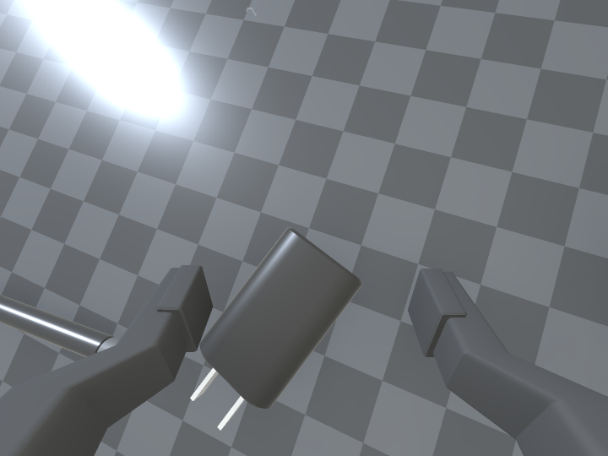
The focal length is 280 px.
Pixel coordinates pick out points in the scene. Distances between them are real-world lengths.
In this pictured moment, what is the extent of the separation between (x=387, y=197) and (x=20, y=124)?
7.49 inches

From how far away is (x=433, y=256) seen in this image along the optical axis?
101 millimetres

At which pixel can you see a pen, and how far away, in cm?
(53, 328), 11.3 cm

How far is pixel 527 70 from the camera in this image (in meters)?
0.107

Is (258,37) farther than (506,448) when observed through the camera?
Yes

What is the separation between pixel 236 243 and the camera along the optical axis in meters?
0.115

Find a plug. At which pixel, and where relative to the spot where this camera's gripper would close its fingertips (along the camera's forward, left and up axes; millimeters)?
(276, 321), offset (-11, 10, -7)

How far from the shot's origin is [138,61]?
14.1 cm

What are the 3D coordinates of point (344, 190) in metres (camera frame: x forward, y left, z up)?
(0.111, -0.016, 0.015)

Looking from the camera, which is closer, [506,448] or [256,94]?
[506,448]

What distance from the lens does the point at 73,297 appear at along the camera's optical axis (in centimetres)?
12.4

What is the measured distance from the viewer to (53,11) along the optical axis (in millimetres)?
158

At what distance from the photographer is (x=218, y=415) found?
4.13 inches

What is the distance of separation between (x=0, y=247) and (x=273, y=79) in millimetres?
154

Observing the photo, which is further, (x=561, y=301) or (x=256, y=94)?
(x=256, y=94)

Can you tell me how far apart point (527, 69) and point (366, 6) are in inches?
2.78

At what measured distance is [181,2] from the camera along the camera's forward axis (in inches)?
5.62

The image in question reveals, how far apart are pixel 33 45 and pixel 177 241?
149 millimetres

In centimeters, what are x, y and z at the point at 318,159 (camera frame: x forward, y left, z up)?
(11.5, -0.6, 2.8)
